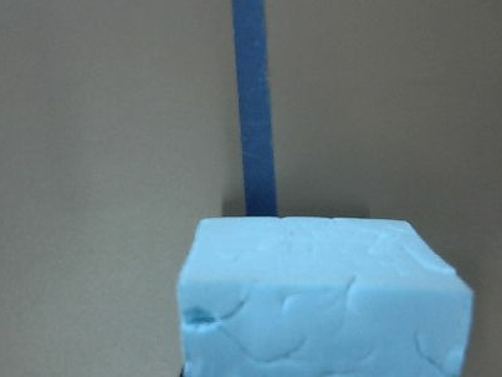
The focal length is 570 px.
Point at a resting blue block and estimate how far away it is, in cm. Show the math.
Pixel: (327, 326)
Edges: (184, 347), (465, 347)
Size in pixels = 465 − 184 = 281 px
Actual size ≈ 5.7 cm
Depth = focal length × actual size ÷ size in pixels = 570 × 5.7 ÷ 281 = 11.6 cm
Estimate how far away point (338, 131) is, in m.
0.179
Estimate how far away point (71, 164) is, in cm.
18.5
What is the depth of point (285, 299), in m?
0.115
